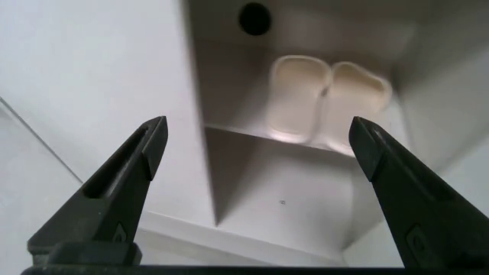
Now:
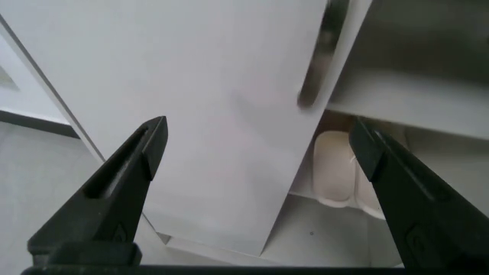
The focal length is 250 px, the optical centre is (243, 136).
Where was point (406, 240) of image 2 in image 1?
on the gripper
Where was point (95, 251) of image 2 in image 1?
on the gripper
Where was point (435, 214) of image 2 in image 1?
on the gripper
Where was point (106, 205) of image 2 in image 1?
on the gripper
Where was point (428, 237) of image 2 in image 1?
on the gripper
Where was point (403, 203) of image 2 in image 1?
on the gripper
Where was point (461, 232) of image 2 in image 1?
on the gripper
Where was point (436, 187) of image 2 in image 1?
on the gripper
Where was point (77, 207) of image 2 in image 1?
on the gripper
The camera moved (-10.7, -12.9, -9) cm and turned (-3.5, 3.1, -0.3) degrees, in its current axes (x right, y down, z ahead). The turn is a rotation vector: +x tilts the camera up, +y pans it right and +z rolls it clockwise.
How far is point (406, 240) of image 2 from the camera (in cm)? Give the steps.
Match in image 1: it moves with the camera, so can't triangulate
Depth ≈ 8.3 cm
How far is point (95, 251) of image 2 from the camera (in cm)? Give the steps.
Match in image 1: it moves with the camera, so can't triangulate
Depth ≈ 5.8 cm
